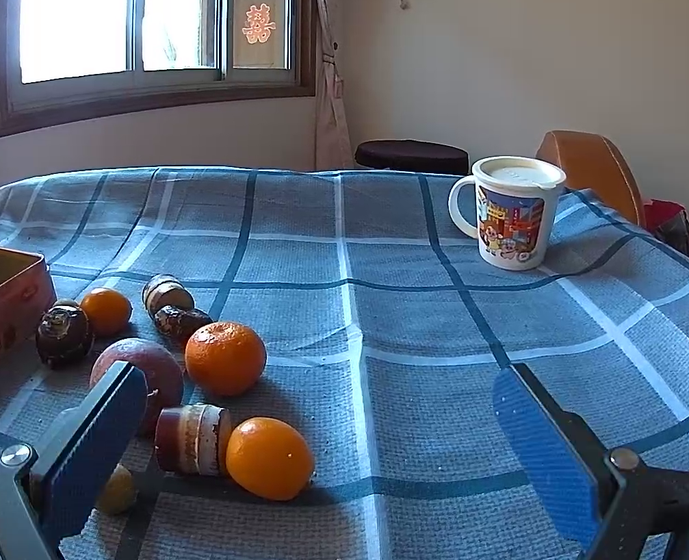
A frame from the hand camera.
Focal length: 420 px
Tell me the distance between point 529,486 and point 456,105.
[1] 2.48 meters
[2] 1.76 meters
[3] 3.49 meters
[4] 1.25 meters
1
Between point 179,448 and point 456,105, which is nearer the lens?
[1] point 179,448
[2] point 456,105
1
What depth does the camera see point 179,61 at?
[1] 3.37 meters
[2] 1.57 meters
2
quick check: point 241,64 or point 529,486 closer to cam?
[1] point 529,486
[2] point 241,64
1
